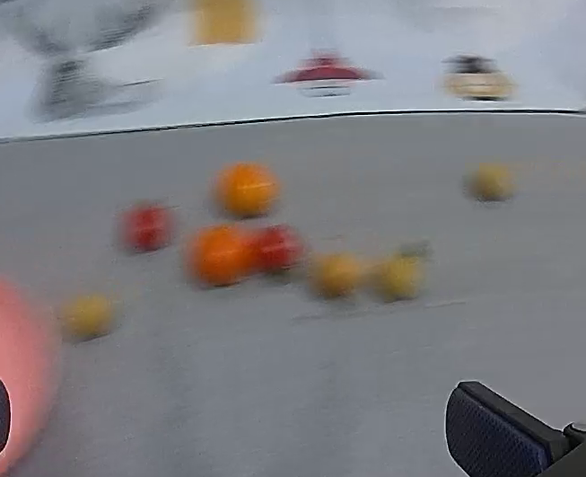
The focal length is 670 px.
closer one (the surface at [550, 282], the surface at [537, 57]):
The surface at [550, 282].
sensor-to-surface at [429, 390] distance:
14.5 inches.
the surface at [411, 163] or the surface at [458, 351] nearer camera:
The surface at [458, 351].
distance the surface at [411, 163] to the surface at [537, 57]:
8.0 inches.
